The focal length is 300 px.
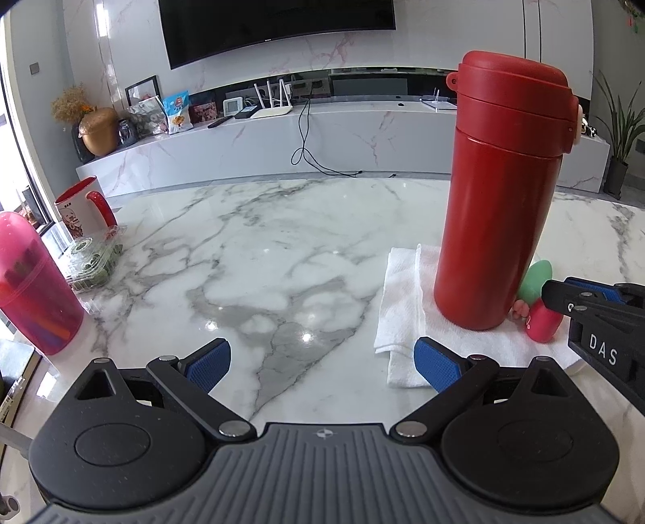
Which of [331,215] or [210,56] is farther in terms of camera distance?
[210,56]

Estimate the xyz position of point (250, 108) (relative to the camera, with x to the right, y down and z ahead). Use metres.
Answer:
(-0.393, -0.866, 1.424)

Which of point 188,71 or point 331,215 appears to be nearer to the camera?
point 331,215

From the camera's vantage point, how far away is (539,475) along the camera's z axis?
36mm

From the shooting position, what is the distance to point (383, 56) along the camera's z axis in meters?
1.209

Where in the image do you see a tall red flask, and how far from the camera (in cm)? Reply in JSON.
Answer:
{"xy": [500, 210], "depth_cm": 13.6}

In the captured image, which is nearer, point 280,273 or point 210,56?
point 280,273

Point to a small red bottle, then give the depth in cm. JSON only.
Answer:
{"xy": [544, 323], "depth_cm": 16.7}

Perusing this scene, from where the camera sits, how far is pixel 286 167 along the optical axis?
144.5 cm

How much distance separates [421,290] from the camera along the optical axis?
23.0cm

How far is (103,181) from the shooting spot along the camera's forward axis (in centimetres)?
168.8

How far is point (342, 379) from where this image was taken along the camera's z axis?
0.623 feet

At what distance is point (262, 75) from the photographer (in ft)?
4.473

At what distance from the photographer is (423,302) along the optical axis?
0.221m

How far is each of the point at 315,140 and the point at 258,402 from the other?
134.4 centimetres

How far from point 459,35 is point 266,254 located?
5.066 feet

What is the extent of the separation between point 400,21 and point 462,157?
59.21 inches

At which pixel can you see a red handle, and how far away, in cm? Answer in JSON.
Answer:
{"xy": [102, 207], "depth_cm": 32.7}

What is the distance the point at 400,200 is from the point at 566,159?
144.2 cm

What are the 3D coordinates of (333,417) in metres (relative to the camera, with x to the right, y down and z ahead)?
(0.006, 0.091, 0.169)

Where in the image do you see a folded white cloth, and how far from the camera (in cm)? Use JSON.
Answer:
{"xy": [403, 306], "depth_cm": 22.2}

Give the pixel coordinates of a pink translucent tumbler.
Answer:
(32,290)
